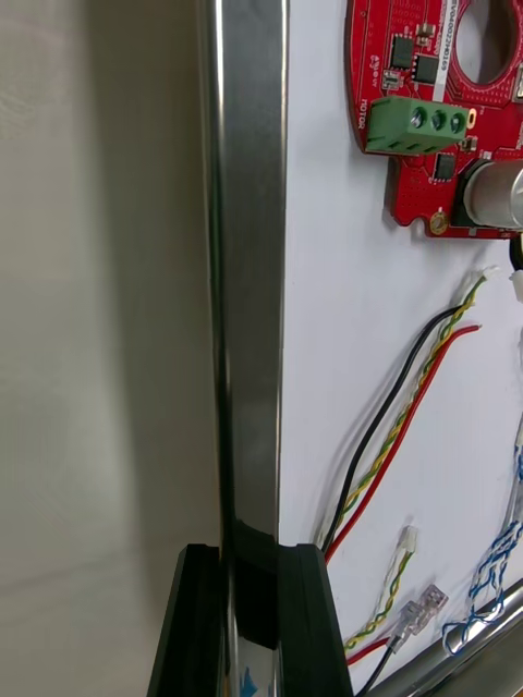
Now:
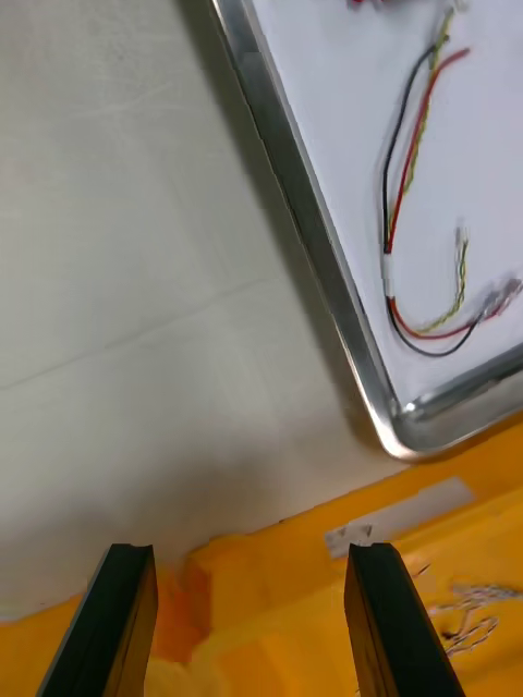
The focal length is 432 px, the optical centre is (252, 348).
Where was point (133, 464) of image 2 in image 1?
out of view
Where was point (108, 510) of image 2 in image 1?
out of view
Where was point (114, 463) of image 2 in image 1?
out of view
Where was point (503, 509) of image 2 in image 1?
out of view
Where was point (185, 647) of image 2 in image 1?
out of view
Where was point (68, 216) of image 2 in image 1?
[100, 392]
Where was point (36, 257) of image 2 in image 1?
[26, 441]
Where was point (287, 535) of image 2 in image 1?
out of view
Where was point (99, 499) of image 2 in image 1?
out of view
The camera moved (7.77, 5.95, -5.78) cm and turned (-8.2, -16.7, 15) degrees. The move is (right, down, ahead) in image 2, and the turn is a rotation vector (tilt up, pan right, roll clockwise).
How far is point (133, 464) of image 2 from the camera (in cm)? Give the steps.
In image 1: out of view, so can't triangulate
Depth ~ 24.4 cm
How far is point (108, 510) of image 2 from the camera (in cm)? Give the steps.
In image 1: out of view, so can't triangulate
Depth ~ 25.3 cm
